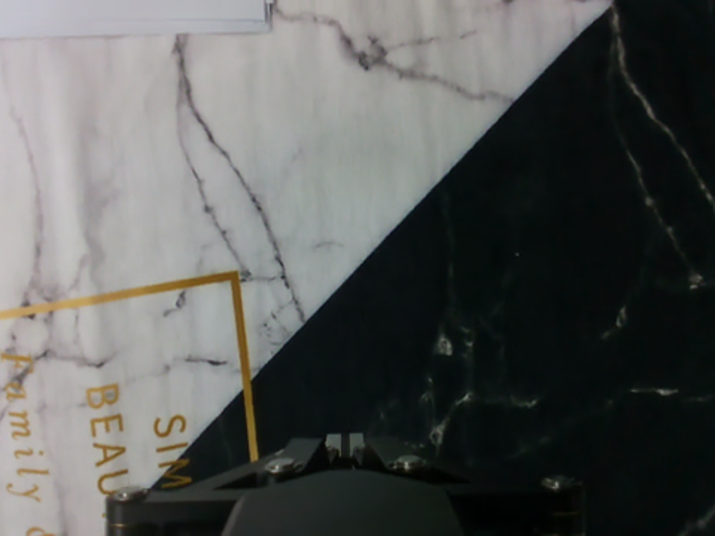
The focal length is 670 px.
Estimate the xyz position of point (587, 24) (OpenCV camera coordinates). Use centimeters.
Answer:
(14.5, -15.3, 42.4)

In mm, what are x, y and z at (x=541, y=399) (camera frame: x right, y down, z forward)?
(121, 87, 444)

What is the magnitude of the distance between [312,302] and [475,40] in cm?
19.2

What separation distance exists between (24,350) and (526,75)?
350 mm

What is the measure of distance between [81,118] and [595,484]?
0.40 m

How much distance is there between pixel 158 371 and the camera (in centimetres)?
41.5

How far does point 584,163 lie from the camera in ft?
1.42

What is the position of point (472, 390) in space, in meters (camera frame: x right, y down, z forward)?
(0.075, 0.080, 0.439)

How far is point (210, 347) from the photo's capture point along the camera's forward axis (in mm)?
418

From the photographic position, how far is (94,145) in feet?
1.30

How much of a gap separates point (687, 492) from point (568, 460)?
89 mm

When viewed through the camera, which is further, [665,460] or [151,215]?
[665,460]

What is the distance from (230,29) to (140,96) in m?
0.07

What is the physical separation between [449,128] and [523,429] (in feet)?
0.66

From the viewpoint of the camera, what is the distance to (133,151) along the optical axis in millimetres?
401

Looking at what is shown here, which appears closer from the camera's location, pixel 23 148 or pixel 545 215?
pixel 23 148

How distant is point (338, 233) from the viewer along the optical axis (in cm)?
42.0

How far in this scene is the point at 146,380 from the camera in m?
0.41

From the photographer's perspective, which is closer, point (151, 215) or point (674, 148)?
point (151, 215)

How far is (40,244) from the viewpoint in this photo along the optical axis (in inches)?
15.73

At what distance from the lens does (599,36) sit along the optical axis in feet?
1.40
